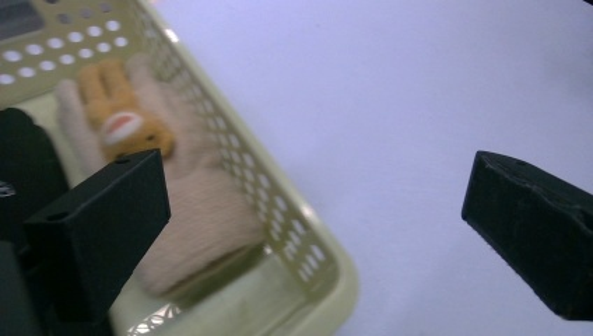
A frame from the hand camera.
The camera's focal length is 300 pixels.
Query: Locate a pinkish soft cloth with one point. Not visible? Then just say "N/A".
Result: (203,216)
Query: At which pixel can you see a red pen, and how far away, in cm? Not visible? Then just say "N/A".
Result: N/A
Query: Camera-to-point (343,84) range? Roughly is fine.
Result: 30cm.
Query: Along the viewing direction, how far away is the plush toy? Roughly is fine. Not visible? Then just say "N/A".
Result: 17cm.
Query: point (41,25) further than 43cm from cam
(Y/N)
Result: N.
